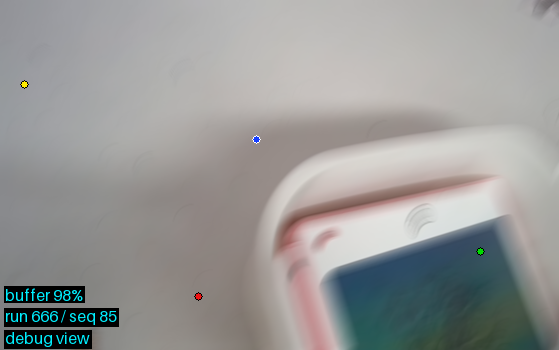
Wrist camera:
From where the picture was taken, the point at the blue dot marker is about 26.5 cm away.
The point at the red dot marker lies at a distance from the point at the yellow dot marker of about 14.9 cm.
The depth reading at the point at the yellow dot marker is 21.0 cm.
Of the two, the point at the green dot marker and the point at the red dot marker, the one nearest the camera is the point at the red dot marker.
